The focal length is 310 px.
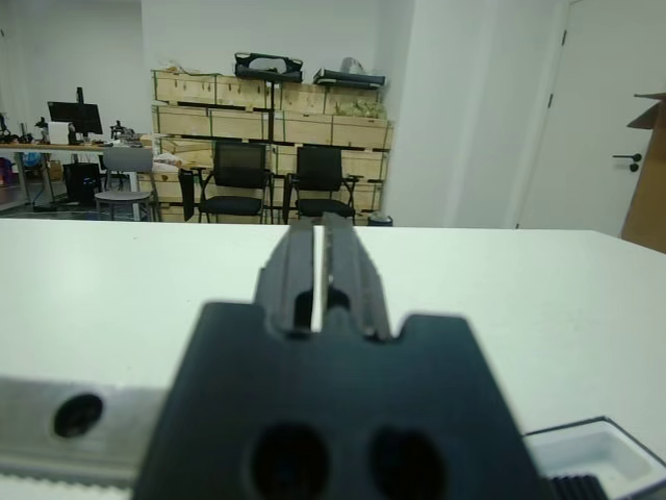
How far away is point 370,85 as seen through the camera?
2.392 meters

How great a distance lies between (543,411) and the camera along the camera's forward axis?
0.714ft

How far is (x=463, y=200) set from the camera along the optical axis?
267.7cm

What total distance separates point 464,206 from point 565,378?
2.729m

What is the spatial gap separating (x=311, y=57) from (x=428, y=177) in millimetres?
1526

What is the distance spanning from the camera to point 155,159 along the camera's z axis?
2.540 m

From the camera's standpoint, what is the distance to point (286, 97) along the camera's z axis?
7.976 ft

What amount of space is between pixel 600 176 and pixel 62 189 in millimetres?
5022

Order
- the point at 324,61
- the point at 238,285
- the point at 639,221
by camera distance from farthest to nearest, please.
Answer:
the point at 324,61
the point at 639,221
the point at 238,285

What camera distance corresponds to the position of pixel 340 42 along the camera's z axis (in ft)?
9.134

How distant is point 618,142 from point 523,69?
35.05 inches

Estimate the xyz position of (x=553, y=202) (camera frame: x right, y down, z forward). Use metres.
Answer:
(1.853, -0.381, 2.378)

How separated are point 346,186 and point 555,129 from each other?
1.666m

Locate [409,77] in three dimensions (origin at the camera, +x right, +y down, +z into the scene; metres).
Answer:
(0.715, -1.315, 2.320)

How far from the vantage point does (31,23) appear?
2943 millimetres

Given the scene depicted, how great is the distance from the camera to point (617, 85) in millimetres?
1900

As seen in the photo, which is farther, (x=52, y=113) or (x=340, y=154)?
(x=52, y=113)

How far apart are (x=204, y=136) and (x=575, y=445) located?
2769 mm

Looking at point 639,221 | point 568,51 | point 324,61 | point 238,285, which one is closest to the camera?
point 238,285

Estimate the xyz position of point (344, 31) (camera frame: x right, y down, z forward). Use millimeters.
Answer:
(271, -1982, 2762)

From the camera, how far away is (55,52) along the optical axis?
3067 mm

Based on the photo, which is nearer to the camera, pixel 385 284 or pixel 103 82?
pixel 385 284
